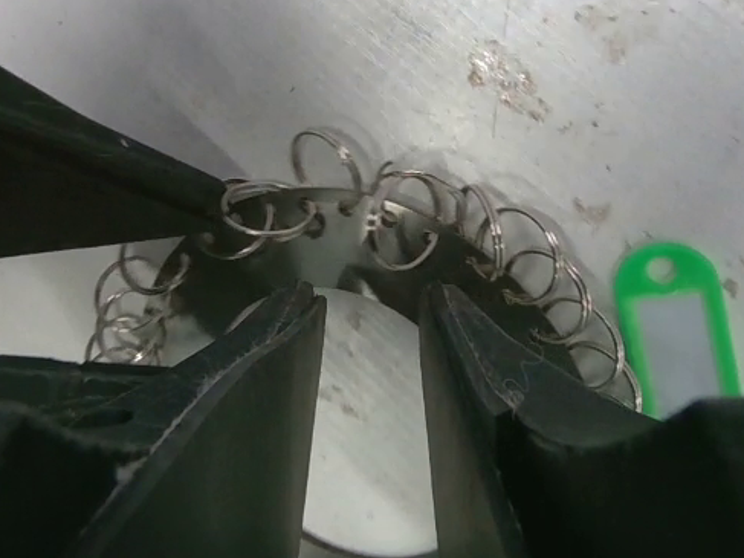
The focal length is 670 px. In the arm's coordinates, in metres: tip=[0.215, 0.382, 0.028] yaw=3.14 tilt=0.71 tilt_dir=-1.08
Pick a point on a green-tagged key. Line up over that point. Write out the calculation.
Green-tagged key: at (674, 335)
Where the gripper would land: (400, 263)
Error right in the image ≈ 0.065 m
Error up in the image ≈ -0.009 m
Image right, in the arm's axes = (cos(yaw), sin(yaw)) = (cos(3.14), sin(3.14)) = (-1.000, 0.002)
Image up, in the arm's axes = (-sin(yaw), cos(yaw)) = (-0.002, -1.000)
Move = error right × image right + error up × image up = 0.065 × (-1.000, 0.002) + (-0.009) × (-0.002, -1.000) = (-0.065, 0.009) m
Goal = tip + move = (0.215, 0.382) + (-0.065, 0.009) = (0.150, 0.391) m
Distance to move = √((-0.065)² + 0.009²) = 0.066 m
Lined up already (within 0.02 m)? 0.066 ≥ 0.02, so no
